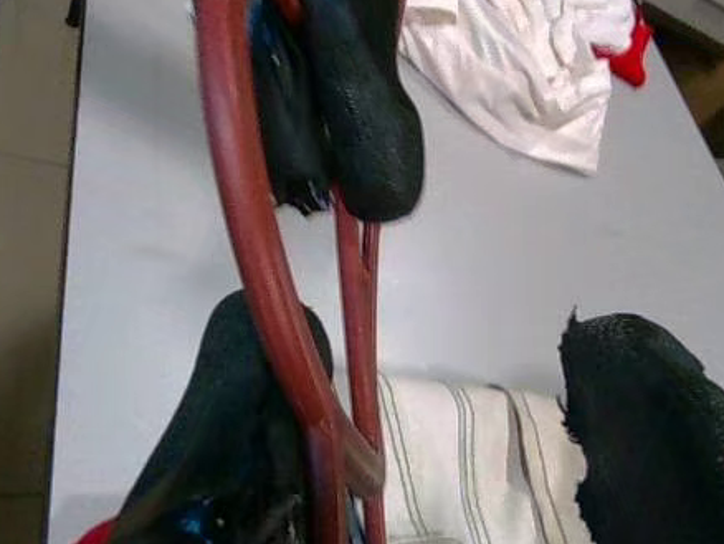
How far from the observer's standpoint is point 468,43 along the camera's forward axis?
0.53m

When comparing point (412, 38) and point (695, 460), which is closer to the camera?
point (695, 460)

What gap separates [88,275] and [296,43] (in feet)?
0.81

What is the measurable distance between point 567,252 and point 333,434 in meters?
0.48

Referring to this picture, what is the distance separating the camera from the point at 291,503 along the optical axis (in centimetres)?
6.9

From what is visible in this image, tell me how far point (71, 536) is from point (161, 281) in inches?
4.81

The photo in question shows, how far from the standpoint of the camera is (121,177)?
354mm

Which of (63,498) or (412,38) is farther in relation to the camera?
(412,38)

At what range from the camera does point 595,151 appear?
0.58 m

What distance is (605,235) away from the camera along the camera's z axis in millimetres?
562

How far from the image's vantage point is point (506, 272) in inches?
18.46

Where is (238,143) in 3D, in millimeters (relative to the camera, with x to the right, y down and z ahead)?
(-11, -12, 61)

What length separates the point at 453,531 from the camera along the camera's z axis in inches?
11.20

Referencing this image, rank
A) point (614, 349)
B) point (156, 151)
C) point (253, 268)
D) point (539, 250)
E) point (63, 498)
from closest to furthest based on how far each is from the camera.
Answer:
1. point (253, 268)
2. point (614, 349)
3. point (63, 498)
4. point (156, 151)
5. point (539, 250)

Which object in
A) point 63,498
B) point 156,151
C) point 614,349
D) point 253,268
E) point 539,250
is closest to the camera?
point 253,268

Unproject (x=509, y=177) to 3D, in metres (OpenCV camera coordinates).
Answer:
(0.119, -0.076, 0.534)

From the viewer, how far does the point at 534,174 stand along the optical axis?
0.55 m

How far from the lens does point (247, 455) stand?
2.47 inches

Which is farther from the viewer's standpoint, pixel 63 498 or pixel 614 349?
pixel 63 498

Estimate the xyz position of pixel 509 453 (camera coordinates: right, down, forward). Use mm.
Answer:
(75, 92, 333)

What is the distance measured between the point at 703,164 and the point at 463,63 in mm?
377

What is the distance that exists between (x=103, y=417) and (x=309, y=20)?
0.23m

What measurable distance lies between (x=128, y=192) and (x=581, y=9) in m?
0.57
